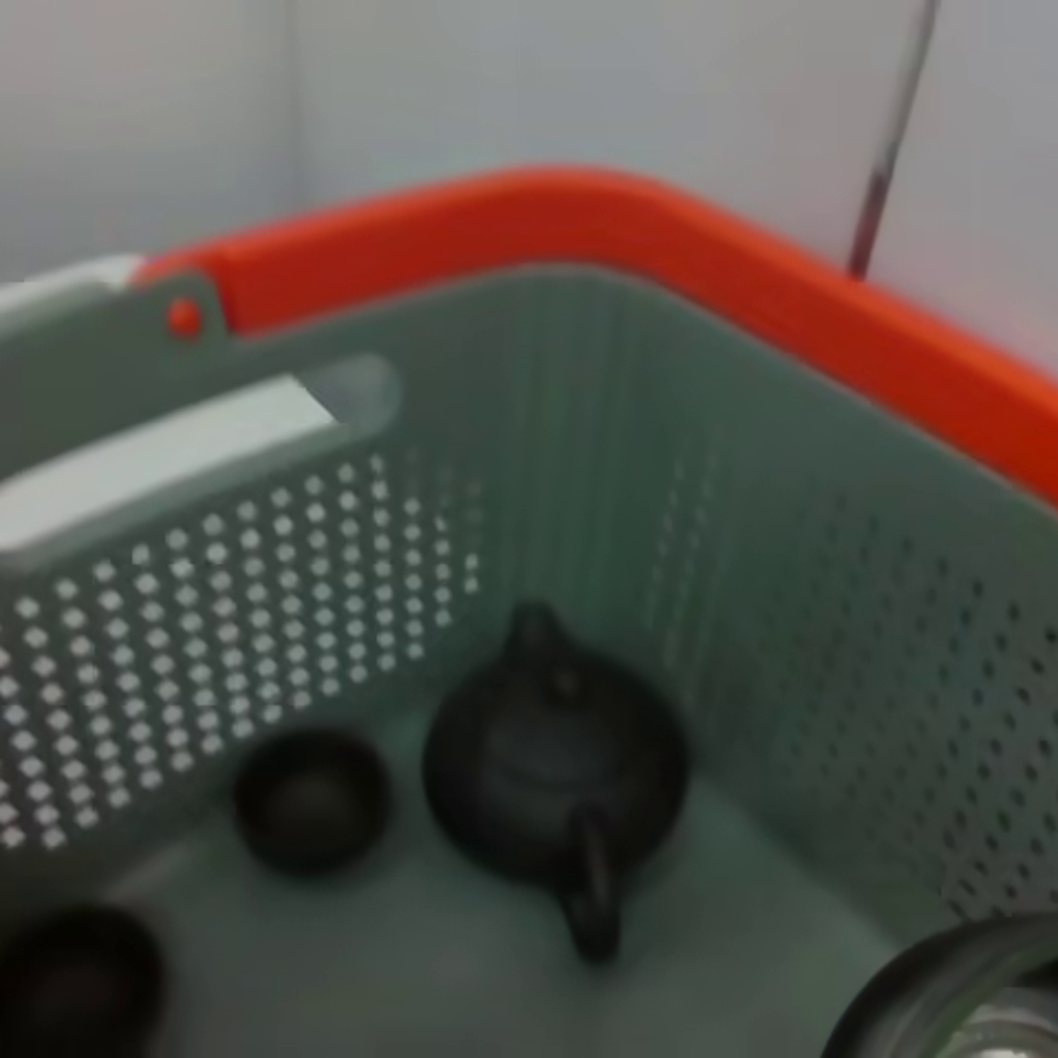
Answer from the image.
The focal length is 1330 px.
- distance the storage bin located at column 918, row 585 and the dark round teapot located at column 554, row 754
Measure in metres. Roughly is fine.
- 0.12 metres
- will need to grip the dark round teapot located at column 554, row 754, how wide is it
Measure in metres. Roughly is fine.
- 0.07 metres
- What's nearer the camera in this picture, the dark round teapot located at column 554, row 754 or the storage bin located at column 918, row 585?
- the storage bin
